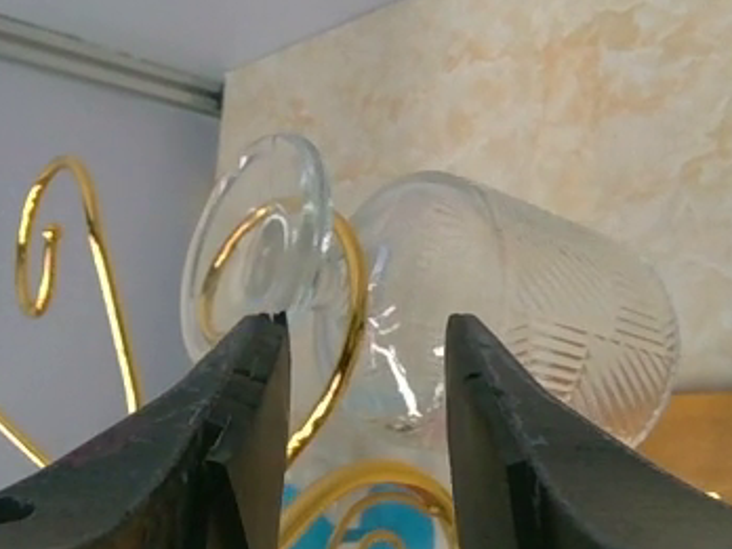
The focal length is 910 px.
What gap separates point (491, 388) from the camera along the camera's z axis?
4.21 inches

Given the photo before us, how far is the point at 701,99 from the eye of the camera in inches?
19.21

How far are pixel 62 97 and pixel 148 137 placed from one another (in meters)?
0.09

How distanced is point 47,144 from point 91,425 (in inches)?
10.40

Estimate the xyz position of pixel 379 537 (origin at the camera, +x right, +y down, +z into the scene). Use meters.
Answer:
(0.009, 0.171, 0.611)

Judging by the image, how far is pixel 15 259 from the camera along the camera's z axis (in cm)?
81.8

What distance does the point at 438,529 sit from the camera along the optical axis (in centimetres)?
59.9

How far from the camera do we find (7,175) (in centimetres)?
81.7

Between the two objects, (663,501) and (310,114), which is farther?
(310,114)

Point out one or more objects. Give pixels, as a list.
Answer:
- glass [512,303]

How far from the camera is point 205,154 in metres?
0.95

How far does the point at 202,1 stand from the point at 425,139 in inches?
9.18

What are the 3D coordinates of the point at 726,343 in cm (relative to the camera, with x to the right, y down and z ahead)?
(18.3, 3.5, 46.1)

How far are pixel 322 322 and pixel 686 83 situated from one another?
376 millimetres

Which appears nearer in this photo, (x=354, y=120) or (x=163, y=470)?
(x=163, y=470)

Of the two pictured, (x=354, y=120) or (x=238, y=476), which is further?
(x=354, y=120)

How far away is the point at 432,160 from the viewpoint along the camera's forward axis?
0.65 metres

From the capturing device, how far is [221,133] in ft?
2.92
